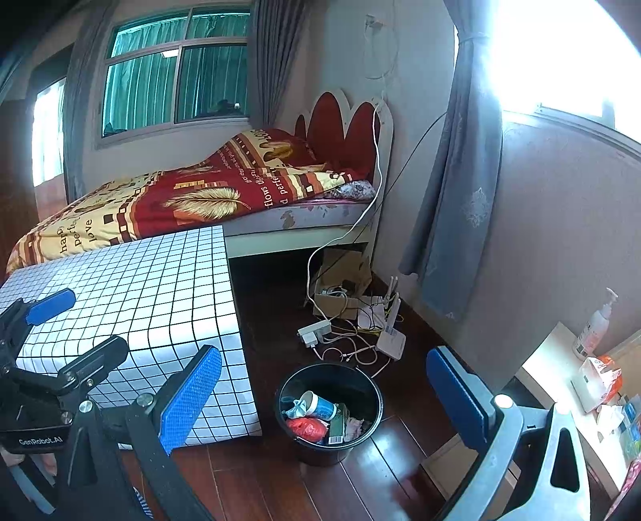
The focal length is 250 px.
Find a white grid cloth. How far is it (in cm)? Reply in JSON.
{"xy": [140, 289], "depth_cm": 46.6}
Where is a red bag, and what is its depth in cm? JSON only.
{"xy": [307, 428], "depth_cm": 50.7}
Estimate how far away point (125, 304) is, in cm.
41.3
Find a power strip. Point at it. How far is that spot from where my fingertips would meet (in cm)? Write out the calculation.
Where the fingertips would meet: at (325, 343), depth ≈ 12.9 cm
Power strip: at (315, 333), depth ≈ 94.9 cm
Ahead = object depth - fingertip depth = 94.9 - 12.9 = 82.0 cm
Right of the fingertips ≈ -3.2 cm
Down from the fingertips ≈ 18.8 cm
Total distance = sqrt(ahead^2 + right^2 + down^2) = sqrt(82.0^2 + (-3.2)^2 + 18.8^2) = 84.2 cm
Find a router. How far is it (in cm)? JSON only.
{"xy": [391, 341], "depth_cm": 94.1}
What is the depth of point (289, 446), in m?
0.587
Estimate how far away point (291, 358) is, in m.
0.883
